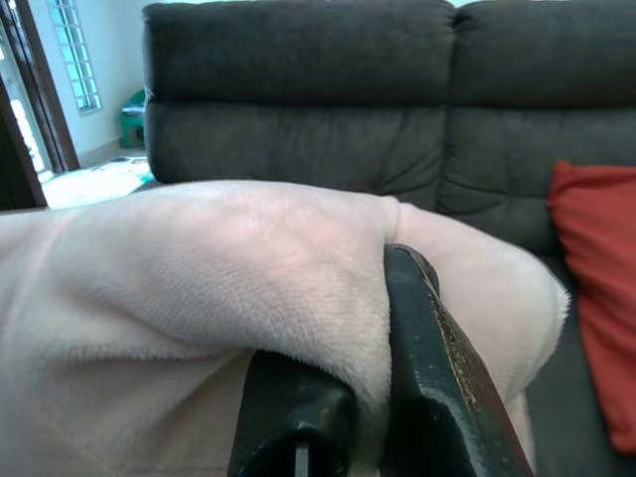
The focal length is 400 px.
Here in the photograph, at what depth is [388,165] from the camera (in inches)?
34.07

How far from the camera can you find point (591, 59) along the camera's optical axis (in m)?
0.808

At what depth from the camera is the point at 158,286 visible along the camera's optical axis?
6.3 cm

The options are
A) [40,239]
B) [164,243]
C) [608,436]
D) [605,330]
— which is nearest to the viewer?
[164,243]

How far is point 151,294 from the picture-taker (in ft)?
0.208

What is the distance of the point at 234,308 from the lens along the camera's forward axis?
58 mm

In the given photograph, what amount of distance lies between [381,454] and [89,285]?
0.057 meters

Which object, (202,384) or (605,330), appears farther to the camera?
(605,330)

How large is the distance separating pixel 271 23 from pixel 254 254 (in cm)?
87.2

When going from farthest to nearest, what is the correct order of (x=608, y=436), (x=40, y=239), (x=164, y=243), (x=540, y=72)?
(x=540, y=72) > (x=608, y=436) > (x=40, y=239) > (x=164, y=243)

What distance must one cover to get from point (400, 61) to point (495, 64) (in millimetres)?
194

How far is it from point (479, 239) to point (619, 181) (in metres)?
0.910

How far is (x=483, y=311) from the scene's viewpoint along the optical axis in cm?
8.7

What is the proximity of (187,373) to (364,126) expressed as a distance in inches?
32.88

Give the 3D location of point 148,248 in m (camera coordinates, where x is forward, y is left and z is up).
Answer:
(0.066, 0.028, -0.003)

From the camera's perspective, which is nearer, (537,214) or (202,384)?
(202,384)

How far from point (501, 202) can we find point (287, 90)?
516 millimetres

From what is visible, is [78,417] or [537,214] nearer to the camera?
[78,417]

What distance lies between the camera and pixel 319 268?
0.198 ft

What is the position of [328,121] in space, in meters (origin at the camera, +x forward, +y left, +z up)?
(0.861, -0.023, 0.231)

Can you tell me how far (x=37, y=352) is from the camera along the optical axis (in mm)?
73

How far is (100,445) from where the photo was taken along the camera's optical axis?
78mm

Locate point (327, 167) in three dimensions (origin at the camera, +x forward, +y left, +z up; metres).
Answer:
(0.860, -0.021, 0.133)
